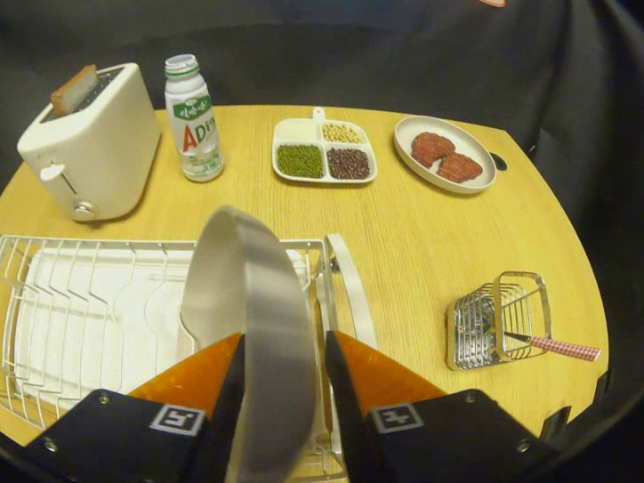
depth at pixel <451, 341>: 28 cm.
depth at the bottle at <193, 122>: 28 cm.
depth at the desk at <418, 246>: 36 cm.
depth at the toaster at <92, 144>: 21 cm.
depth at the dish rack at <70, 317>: 23 cm.
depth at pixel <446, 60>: 55 cm.
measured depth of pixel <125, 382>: 21 cm.
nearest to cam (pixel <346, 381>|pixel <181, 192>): Pixel <346, 381>.
